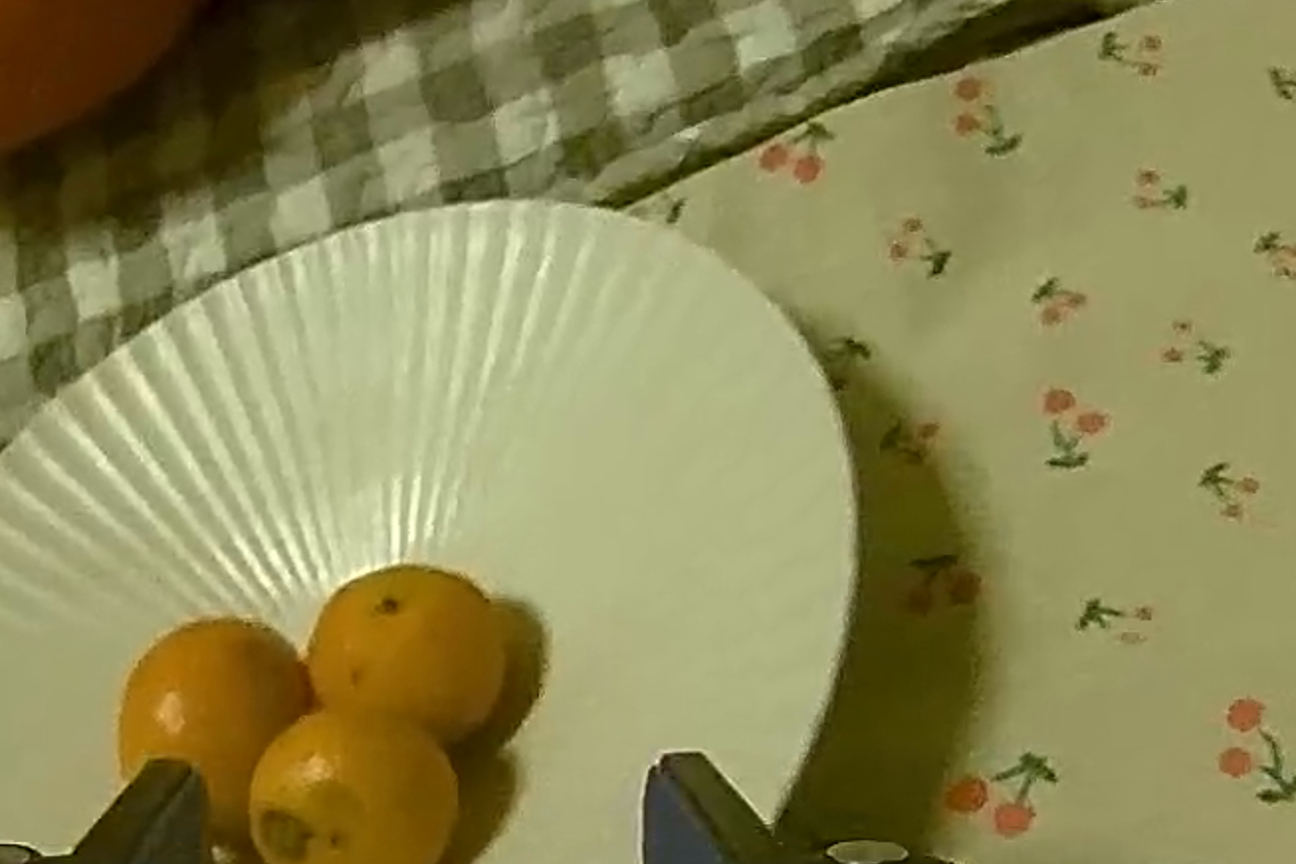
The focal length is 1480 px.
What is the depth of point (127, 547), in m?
0.322
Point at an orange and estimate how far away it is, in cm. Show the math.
Location: (353, 797)
Edges: (250, 788), (452, 829)
Span in pixels = √((452 − 250)² + (829 − 788)²) = 206 px
True span ≈ 3.4 cm
Depth = focal length × true span ÷ span in pixels = 1480 × 3.4 ÷ 206 = 24.4 cm
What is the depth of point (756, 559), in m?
0.233
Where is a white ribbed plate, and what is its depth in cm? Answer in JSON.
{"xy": [551, 403], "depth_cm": 29.0}
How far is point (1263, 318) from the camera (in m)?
0.249
